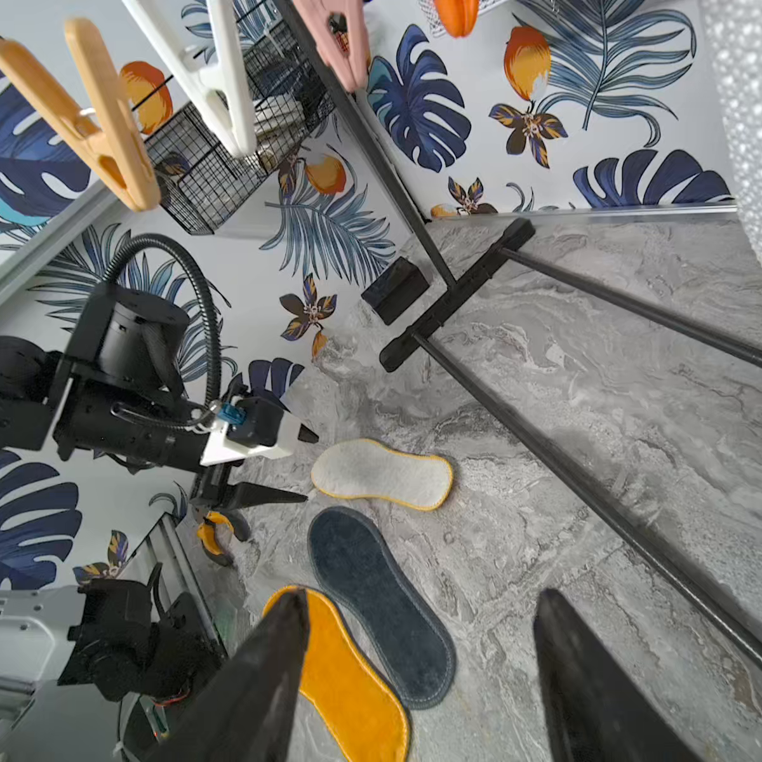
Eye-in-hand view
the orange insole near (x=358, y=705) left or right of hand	left
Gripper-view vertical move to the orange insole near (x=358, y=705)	down
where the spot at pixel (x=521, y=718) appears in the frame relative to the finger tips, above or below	below
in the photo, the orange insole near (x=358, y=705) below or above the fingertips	below
